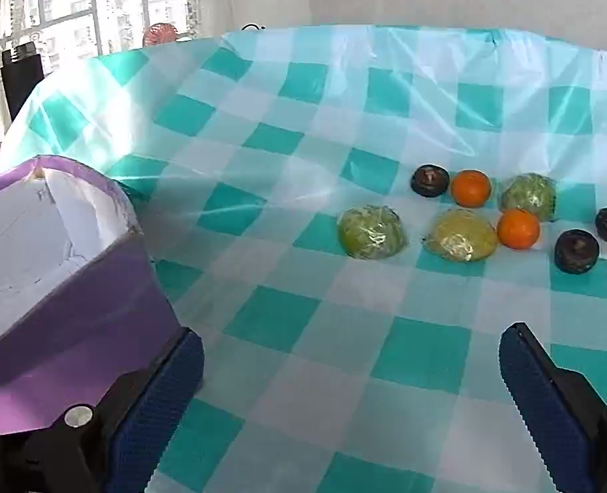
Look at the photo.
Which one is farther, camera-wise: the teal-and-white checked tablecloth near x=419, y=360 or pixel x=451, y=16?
Pixel x=451, y=16

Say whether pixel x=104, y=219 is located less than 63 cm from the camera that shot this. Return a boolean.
True

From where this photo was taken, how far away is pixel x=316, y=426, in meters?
0.225 m

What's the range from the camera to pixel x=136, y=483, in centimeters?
7.0 cm

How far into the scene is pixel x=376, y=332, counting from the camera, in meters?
0.279 m

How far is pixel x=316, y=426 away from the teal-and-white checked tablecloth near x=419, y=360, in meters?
0.080 m

